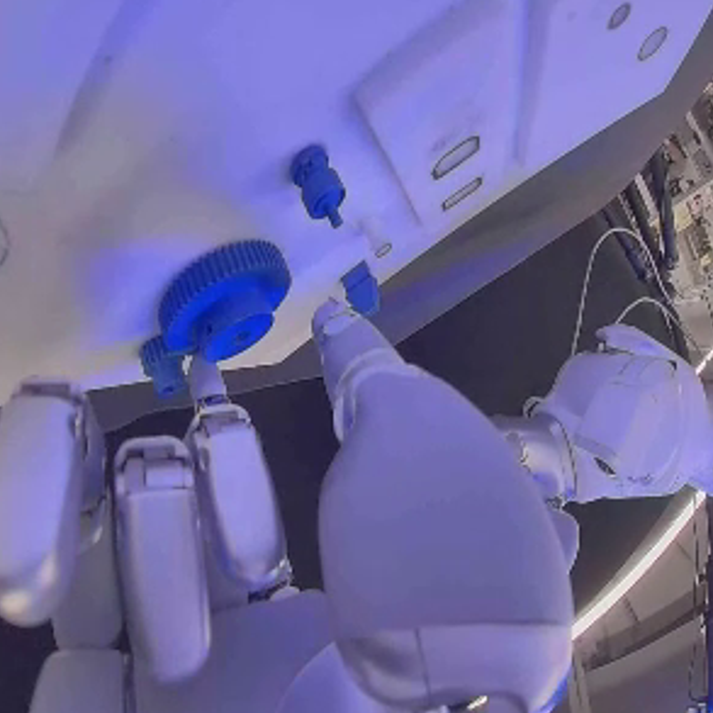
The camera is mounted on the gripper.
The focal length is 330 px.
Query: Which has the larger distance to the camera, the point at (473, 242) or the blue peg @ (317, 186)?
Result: the point at (473, 242)
